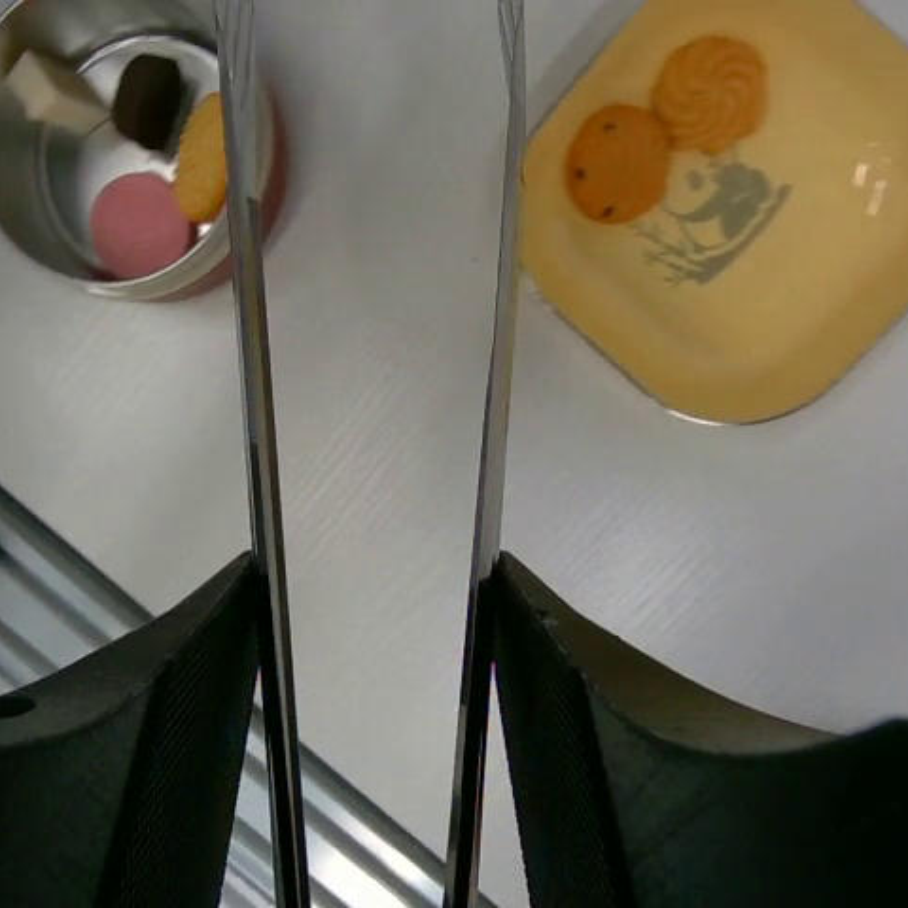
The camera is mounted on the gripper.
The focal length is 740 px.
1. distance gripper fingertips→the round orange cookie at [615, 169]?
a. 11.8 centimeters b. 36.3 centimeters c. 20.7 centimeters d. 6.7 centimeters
c
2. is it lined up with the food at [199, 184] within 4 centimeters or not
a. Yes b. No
b
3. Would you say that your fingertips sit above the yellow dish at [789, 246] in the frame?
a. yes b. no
b
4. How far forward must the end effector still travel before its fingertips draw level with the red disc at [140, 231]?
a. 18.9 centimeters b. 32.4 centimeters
a
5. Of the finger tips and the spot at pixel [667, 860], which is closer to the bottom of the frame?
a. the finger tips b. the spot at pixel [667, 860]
b
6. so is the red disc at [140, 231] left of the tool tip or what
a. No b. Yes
b
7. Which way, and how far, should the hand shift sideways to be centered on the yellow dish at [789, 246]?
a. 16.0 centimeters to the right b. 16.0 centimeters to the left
a
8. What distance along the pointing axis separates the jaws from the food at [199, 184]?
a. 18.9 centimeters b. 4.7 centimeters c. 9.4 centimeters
a
